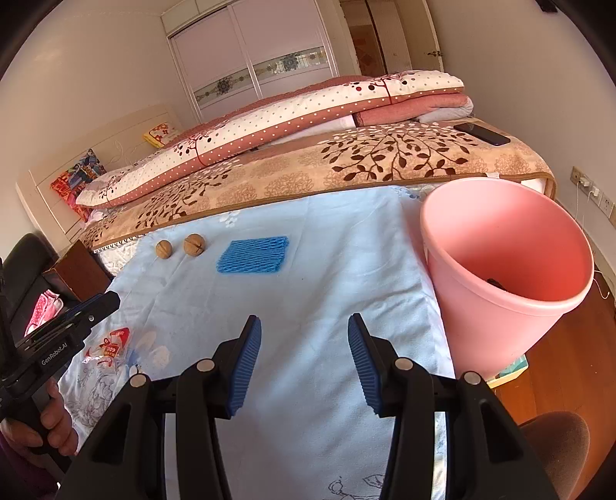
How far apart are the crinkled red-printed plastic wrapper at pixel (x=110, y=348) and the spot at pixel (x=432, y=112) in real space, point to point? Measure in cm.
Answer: 86.0 cm.
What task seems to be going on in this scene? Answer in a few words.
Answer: Clearing items off a table
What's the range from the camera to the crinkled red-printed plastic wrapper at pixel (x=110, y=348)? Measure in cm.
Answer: 19.9 cm.
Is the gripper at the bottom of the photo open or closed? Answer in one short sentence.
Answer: The gripper is open.
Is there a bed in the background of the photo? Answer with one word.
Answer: Yes
